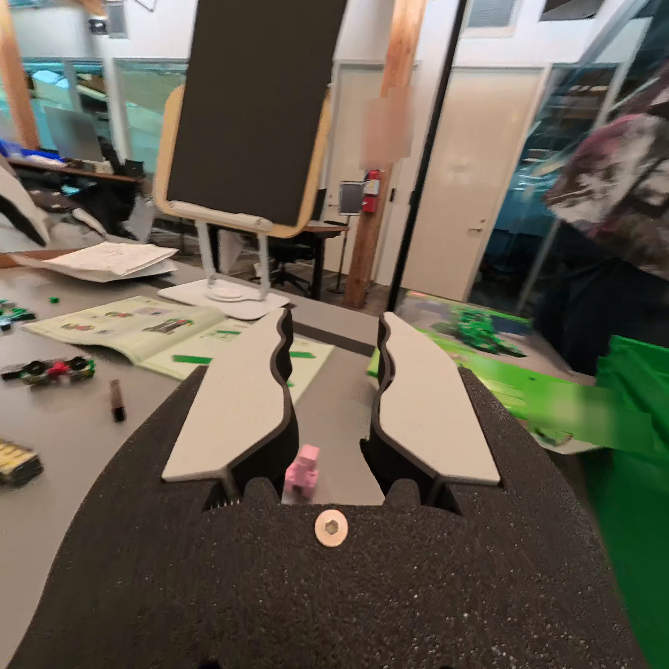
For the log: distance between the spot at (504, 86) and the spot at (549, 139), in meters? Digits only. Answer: 0.7
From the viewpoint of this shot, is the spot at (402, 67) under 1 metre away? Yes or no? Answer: No.
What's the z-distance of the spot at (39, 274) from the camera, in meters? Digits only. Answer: 0.6
